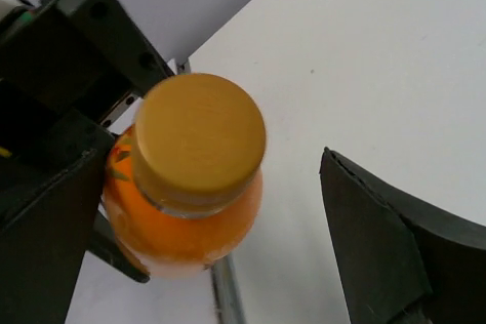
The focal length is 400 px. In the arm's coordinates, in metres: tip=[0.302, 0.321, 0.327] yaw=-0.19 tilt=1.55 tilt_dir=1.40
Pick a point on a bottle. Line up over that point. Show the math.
Bottle: at (183, 187)
Going straight down, the gripper lands at: (456, 303)
Offset right in the picture ≈ 0.021 m (as if seen from straight overhead; perspective puts the point's pixel left of the landing spot)
Offset up in the picture ≈ -0.032 m (as if seen from straight overhead; perspective puts the point's pixel above the landing spot)
Picture right, in the arm's axes = (cos(yaw), sin(yaw)) = (cos(-0.19), sin(-0.19)) = (0.982, -0.189)
Picture up, in the arm's axes = (-sin(yaw), cos(yaw)) = (0.189, 0.982)
Move = offset right × picture right + offset up × picture up = 0.021 × (0.982, -0.189) + (-0.032) × (0.189, 0.982) = (0.015, -0.035) m
New position = tip + move = (0.302, 0.321) + (0.015, -0.035) = (0.317, 0.286) m
Length of the move = √(0.015² + (-0.035)²) = 0.038 m
Lined up before the move (within 0.02 m)? 0.038 ≥ 0.02, so no
